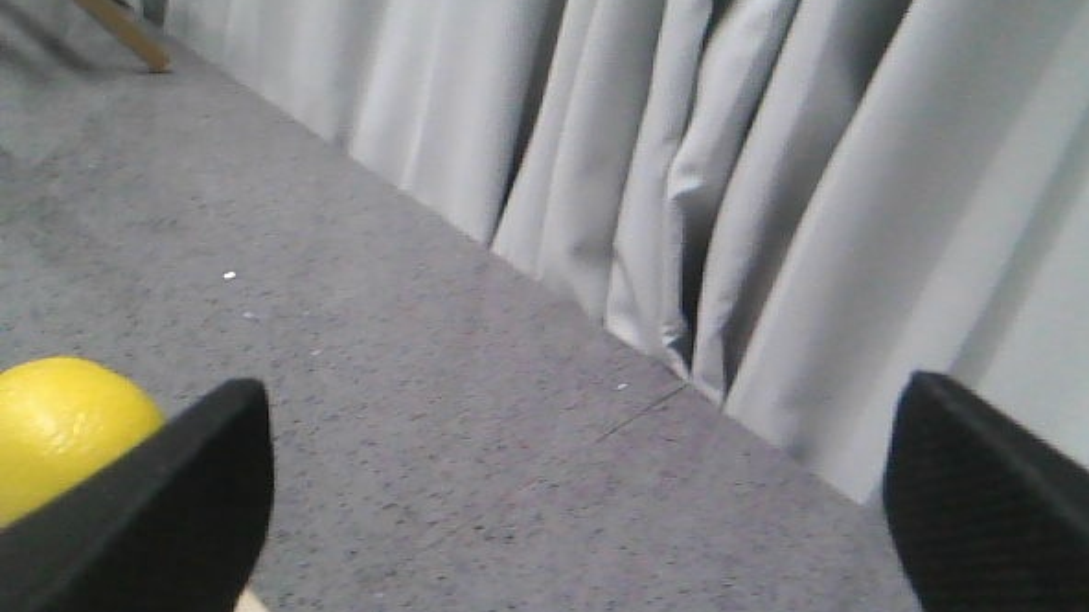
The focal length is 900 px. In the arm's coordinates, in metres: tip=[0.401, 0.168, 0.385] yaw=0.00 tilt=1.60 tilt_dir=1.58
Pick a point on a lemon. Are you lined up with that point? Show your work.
Lemon: at (70, 414)
Going straight down, the gripper lands: below the image
Offset right in the image ≈ -0.158 m
Offset up in the image ≈ 0.196 m
Image right, in the arm's axes = (cos(yaw), sin(yaw)) = (cos(0.00), sin(0.00)) = (1.000, 0.000)
Image up, in the arm's axes = (-sin(yaw), cos(yaw)) = (0.000, 1.000)
Move = offset right · image right + offset up · image up = -0.158 · (1.000, 0.000) + 0.196 · (0.000, 1.000) = (-0.158, 0.196) m
New position = tip + move = (0.401, 0.168) + (-0.158, 0.196) = (0.243, 0.364) m
Distance to move = √((-0.158)² + 0.196²) = 0.252 m
Lined up (within 0.02 m)? 0.252 ≥ 0.02, so no
